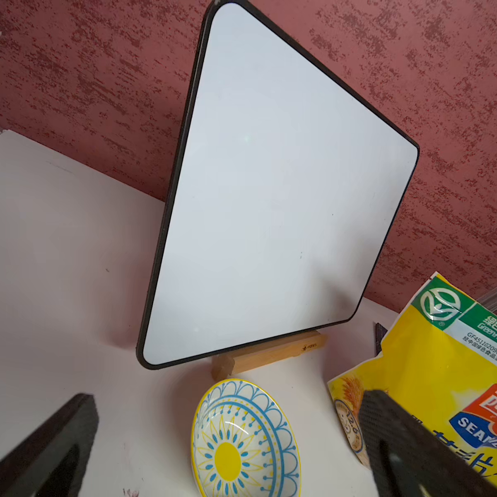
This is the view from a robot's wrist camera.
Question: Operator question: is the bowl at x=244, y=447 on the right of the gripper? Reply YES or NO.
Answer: YES

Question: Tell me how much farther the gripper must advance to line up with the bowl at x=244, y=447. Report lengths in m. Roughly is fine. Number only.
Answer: 0.12

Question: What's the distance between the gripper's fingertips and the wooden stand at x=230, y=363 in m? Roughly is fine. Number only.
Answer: 0.24

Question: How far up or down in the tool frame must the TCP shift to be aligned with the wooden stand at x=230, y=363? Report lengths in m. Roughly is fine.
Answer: 0.17 down

